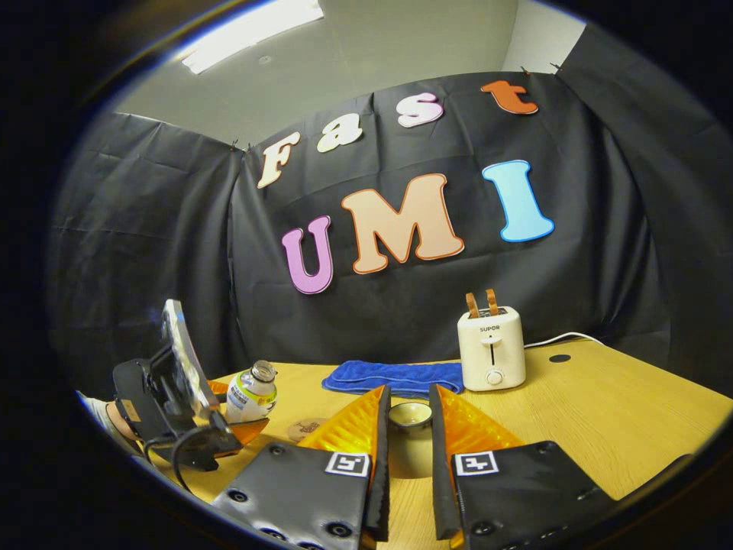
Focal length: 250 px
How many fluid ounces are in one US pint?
There are 16 US fluid ounces in one US pint.
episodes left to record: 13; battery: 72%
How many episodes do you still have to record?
13 episodes
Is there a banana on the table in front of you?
No, there is no banana on the table.
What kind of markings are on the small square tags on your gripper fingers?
They are black-and-white blocky patterns, like fiducial markers.
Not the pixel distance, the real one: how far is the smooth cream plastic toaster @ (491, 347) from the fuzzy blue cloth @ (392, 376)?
24 cm
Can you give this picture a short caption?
A robot gripper faces a tabletop with a toaster and a blue towel, below colorful letters on a black backdrop.
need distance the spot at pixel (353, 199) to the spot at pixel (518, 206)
59 cm
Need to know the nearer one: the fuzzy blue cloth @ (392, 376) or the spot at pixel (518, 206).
the fuzzy blue cloth @ (392, 376)
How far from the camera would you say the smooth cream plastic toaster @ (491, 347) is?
38 cm
